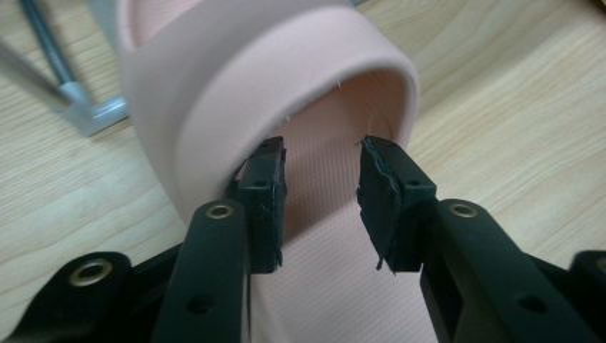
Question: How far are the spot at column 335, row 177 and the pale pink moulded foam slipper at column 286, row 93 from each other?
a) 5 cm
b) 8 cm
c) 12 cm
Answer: b) 8 cm

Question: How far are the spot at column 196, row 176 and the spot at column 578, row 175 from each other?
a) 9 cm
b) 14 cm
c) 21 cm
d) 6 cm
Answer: c) 21 cm

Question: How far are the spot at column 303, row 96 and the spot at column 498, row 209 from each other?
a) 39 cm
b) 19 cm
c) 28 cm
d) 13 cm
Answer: d) 13 cm

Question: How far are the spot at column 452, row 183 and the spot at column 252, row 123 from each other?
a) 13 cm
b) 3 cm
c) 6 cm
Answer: a) 13 cm

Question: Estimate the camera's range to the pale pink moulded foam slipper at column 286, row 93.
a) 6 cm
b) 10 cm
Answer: b) 10 cm

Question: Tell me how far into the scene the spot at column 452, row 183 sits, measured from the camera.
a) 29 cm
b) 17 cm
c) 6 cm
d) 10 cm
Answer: b) 17 cm

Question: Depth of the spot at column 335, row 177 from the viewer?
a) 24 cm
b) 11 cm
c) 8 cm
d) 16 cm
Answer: d) 16 cm

